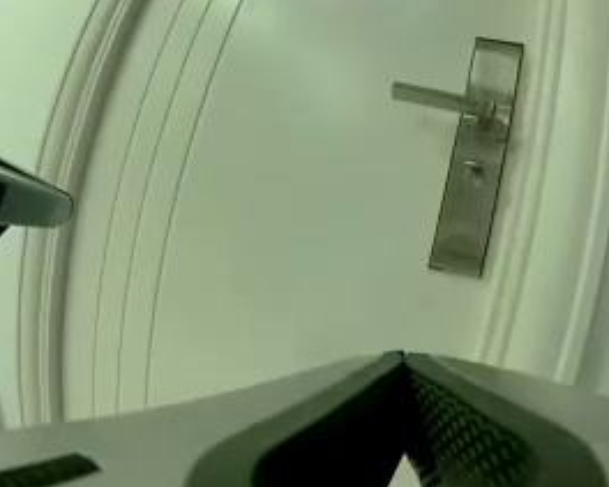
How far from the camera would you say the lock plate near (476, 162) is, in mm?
405
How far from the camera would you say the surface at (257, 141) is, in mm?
553
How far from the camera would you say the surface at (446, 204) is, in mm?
426
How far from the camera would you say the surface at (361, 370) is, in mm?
99
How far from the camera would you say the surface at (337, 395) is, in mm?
86
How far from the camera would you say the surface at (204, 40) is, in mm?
612
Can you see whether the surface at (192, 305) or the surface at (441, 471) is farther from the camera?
surface at (192, 305)
